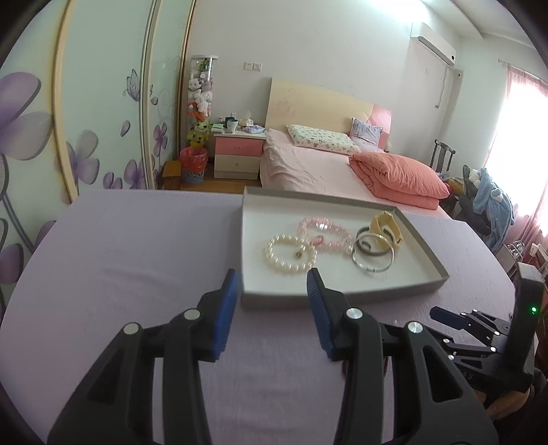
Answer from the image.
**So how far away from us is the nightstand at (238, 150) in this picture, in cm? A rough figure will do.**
Its depth is about 181 cm.

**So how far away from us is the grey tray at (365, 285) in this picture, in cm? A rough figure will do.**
Its depth is about 26 cm.

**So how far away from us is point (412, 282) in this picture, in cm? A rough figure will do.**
Its depth is about 28 cm.

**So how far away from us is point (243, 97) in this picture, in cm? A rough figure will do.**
Its depth is about 181 cm.

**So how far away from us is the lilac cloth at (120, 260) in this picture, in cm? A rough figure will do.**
Its depth is about 22 cm.

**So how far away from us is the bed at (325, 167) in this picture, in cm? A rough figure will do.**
Its depth is about 144 cm.

